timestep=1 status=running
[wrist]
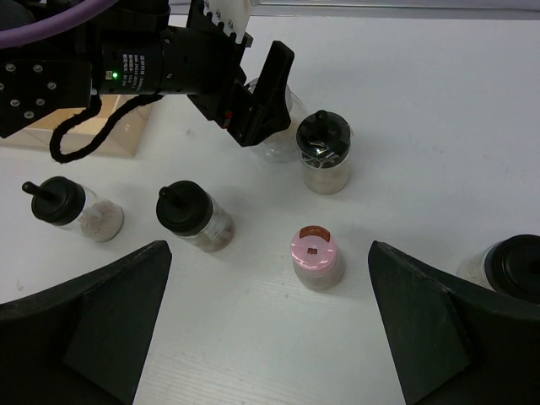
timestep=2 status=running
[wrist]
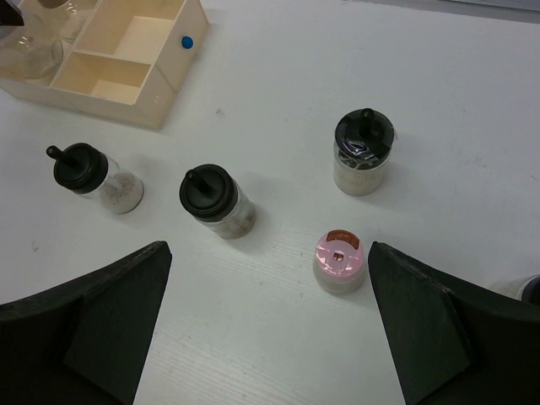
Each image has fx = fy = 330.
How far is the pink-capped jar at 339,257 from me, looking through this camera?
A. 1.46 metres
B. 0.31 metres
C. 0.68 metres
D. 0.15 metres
B

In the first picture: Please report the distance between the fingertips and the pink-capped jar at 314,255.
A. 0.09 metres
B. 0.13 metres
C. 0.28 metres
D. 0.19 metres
D

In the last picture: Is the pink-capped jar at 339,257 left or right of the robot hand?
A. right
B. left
A

